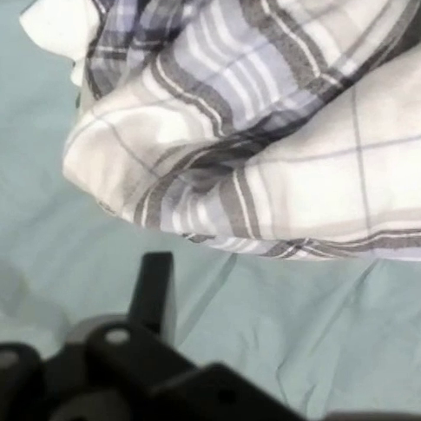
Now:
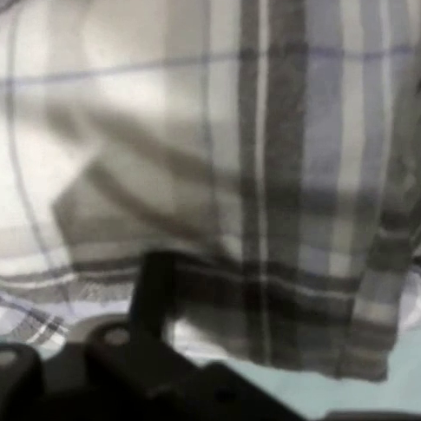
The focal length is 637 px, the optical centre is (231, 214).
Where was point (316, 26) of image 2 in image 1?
out of view
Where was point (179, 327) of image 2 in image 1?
out of view
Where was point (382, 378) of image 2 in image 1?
out of view
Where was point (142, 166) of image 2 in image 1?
out of view
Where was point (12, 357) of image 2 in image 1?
on the gripper
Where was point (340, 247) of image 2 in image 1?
out of view
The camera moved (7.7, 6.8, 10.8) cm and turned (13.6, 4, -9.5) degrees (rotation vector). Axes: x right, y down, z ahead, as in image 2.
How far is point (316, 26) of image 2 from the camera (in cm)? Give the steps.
Match in image 1: out of view, so can't triangulate
Depth by eye ≈ 12.7 cm
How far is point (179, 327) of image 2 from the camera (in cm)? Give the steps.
Match in image 1: out of view, so can't triangulate
Depth by eye ≈ 15.7 cm
